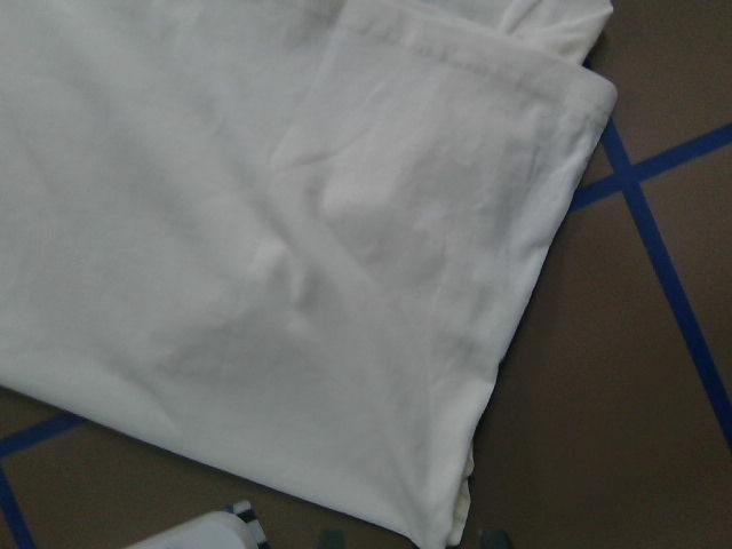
Operator: Find the distance between the point at (x=249, y=197) and the camera. Measure in inches. Roughly is fine. Digits only.
Robot: 11
Operator: Find the distance between the point at (x=619, y=525) and the camera. Measure in inches. Roughly is fine. Digits only.
Robot: 11
Operator: Find the distance between the point at (x=657, y=487) and the camera. Measure in inches. Roughly is fine. Digits only.
Robot: 11
Operator: Find the distance between the point at (x=677, y=358) and the camera. Measure in inches. Roughly is fine. Digits only.
Robot: 11
Operator: Find the distance between the point at (x=472, y=295) and the camera. Measure in inches. Roughly is fine. Digits only.
Robot: 11
Operator: Find the distance between the point at (x=332, y=276) and the camera. Measure in inches. Roughly is fine. Digits only.
Robot: 11
Operator: What's the distance to the point at (x=504, y=124) from the camera position? Measure in inches. Roughly is fine. Digits only.
Robot: 11
Operator: How far apart are the point at (x=472, y=295) and the point at (x=249, y=197) in real space, point to point? Measure in inches. Roughly is fine. Digits only.
Robot: 5
